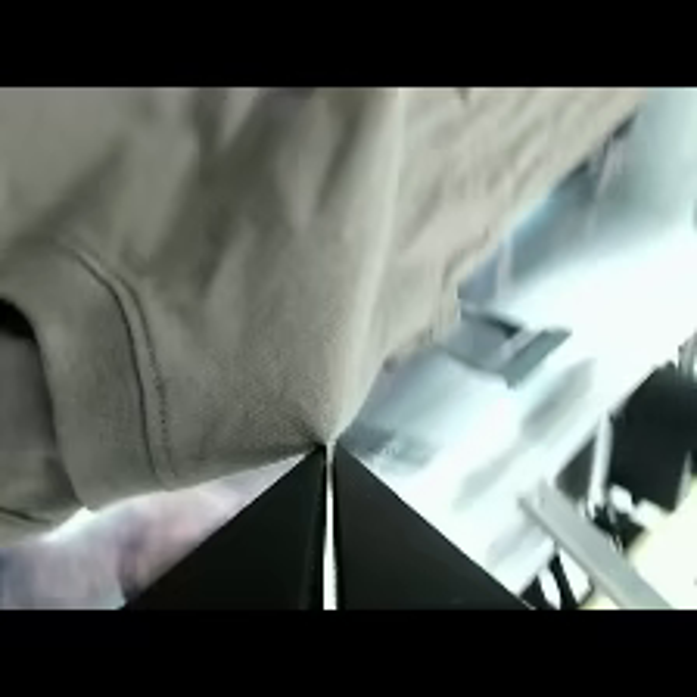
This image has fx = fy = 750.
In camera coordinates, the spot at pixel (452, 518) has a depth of 58.6 centimeters.
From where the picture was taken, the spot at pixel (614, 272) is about 62.9 centimeters away.
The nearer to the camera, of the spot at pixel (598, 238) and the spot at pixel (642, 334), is the spot at pixel (598, 238).
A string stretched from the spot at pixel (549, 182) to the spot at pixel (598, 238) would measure 11.1 centimeters.
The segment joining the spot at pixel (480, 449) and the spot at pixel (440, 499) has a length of 5.1 centimeters.
